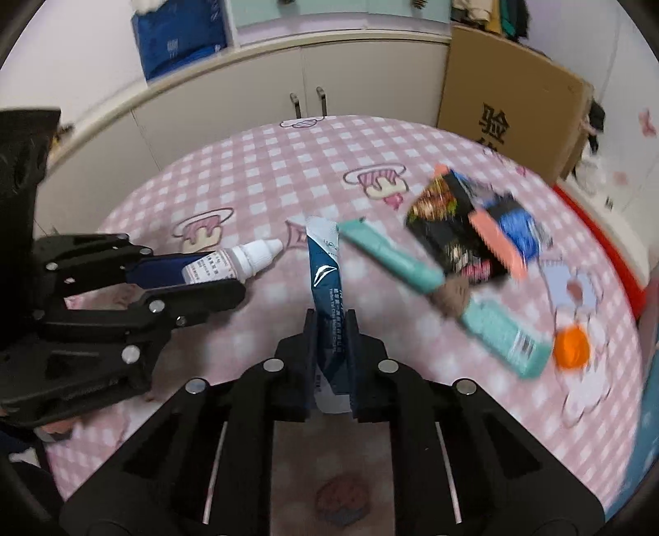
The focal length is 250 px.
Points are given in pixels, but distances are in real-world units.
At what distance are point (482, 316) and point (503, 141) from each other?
747 millimetres

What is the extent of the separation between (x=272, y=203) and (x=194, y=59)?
0.572 m

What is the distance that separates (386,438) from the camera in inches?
3.70

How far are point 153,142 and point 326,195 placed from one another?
470mm

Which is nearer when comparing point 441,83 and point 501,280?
point 501,280

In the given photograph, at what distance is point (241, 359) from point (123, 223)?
0.191 metres

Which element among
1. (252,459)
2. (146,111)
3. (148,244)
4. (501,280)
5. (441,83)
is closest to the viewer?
(252,459)

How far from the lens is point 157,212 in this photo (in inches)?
7.49

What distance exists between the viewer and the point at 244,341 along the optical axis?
125 millimetres

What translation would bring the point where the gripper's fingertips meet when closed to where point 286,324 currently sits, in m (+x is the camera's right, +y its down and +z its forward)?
(-0.025, 0.000, 0.001)

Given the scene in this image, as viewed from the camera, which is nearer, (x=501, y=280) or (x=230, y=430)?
(x=230, y=430)

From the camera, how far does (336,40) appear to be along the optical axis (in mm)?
434

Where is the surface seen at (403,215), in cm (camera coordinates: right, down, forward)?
(5.0, -2.7, 17.0)

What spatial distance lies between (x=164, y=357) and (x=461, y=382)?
15.1 cm

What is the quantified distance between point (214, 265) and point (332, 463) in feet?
0.371

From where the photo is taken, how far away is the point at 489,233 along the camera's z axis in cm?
12.3

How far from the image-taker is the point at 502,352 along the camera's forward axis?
0.335 feet

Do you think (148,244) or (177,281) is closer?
(177,281)

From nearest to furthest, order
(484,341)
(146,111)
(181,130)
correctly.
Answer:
(484,341) < (146,111) < (181,130)

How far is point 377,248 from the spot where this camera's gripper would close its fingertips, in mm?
49

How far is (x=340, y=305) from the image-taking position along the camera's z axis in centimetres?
12.2

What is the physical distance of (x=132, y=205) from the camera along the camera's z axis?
20.1cm

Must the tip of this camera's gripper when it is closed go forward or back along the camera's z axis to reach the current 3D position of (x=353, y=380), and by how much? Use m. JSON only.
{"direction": "back", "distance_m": 0.052}

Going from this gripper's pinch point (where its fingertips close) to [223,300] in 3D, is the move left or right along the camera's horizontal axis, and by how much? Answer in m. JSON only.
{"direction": "left", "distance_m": 0.055}

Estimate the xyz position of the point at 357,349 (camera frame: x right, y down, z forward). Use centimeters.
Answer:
(1.0, 3.6, 9.2)

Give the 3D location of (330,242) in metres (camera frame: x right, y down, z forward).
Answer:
(-0.001, -0.006, 0.139)

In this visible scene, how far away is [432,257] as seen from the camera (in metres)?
0.149
